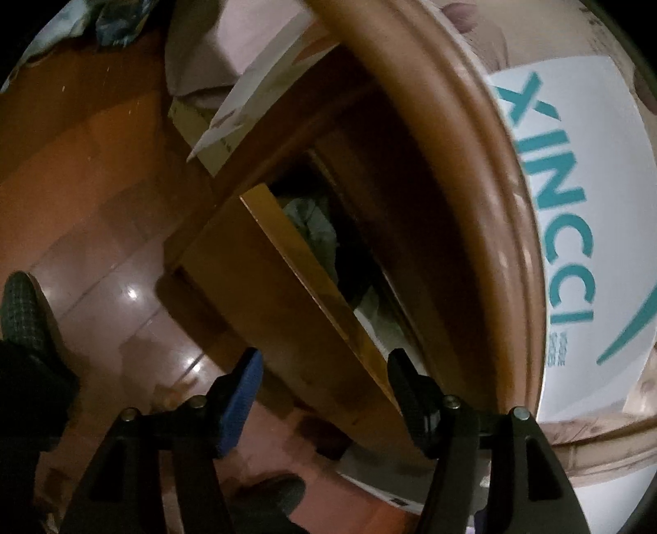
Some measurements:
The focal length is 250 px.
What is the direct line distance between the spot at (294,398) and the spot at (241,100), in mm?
Looks like 561mm.
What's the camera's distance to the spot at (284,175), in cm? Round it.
Looks like 15cm.
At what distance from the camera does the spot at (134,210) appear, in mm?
Around 354mm.
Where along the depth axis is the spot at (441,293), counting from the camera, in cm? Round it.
12cm, roughly.
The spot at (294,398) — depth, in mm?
Approximately 534mm.
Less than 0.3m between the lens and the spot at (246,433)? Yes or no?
No
